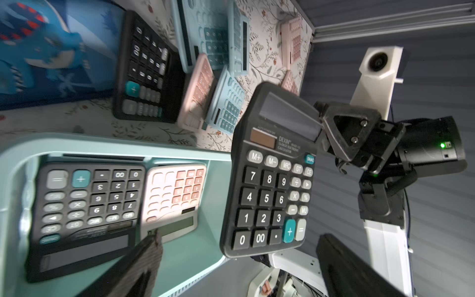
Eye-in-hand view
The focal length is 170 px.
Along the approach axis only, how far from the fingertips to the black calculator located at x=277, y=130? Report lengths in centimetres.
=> About 8.6 centimetres along the axis.
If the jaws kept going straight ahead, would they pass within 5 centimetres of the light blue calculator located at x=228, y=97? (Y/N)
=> Y
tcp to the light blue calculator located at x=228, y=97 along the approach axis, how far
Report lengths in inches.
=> 12.9 inches more.
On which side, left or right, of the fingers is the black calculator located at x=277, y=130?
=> Right.
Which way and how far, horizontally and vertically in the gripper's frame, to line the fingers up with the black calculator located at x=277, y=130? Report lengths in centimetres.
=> Shift 3.9 centimetres right and 3.1 centimetres up.
